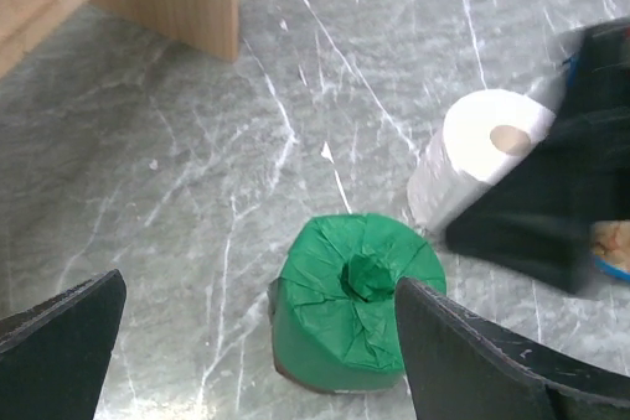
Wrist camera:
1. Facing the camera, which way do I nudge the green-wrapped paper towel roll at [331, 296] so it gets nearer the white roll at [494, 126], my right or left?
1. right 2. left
2
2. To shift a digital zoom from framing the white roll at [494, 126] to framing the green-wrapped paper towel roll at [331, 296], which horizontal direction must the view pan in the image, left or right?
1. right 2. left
2
